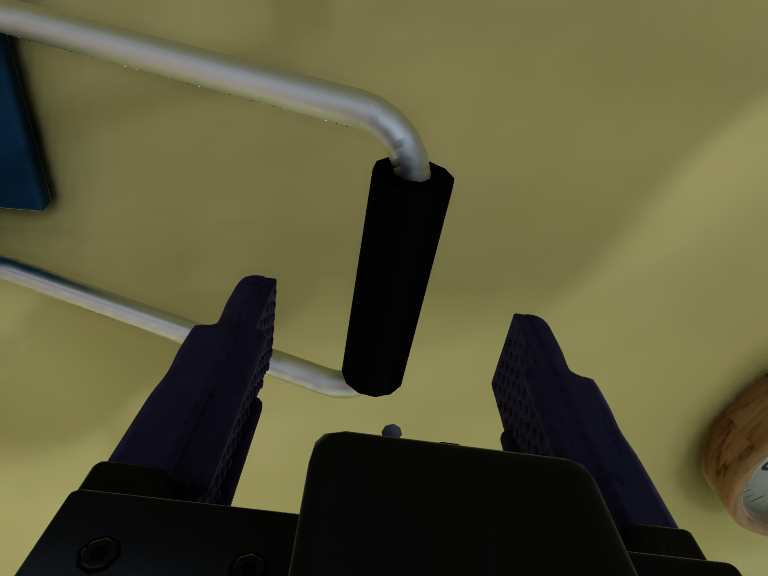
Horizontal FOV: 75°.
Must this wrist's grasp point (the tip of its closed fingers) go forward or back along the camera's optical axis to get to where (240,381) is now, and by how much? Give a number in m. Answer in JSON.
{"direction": "back", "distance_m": 0.050}

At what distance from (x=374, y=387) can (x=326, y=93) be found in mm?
109

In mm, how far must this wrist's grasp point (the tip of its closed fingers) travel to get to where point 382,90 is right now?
152

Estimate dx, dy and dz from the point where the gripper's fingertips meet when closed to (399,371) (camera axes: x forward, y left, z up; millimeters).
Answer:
(40, -4, -18)

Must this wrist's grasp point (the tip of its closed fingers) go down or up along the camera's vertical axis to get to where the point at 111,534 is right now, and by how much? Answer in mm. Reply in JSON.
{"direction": "down", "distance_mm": 16}

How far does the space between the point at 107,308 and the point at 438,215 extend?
0.167 meters

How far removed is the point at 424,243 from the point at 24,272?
0.660 feet

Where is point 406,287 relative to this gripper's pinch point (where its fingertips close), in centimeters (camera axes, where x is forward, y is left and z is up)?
(1.1, -0.6, 1.4)

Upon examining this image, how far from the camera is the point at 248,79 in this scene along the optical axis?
151mm

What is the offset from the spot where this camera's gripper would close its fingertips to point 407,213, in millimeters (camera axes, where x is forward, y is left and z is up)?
(-6, -5, 37)

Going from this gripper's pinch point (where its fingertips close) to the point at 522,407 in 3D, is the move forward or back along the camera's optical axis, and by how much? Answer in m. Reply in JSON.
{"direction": "back", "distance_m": 0.024}

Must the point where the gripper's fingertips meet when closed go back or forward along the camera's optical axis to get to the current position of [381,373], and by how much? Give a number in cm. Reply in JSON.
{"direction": "forward", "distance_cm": 3.5}

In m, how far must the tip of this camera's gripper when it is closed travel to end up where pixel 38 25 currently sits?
0.150

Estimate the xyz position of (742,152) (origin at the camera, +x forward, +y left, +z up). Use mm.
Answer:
(296, -210, 80)

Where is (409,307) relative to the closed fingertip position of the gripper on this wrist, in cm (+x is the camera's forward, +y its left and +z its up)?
(1.7, -0.7, 0.7)

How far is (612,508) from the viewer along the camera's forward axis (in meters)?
0.092

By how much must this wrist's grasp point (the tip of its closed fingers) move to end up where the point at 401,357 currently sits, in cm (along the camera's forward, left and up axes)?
(3.4, -0.5, -1.2)

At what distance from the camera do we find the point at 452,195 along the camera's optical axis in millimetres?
298

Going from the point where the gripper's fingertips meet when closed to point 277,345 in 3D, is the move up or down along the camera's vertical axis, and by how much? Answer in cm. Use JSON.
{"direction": "down", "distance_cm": 2.7}

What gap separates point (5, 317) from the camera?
32.5cm
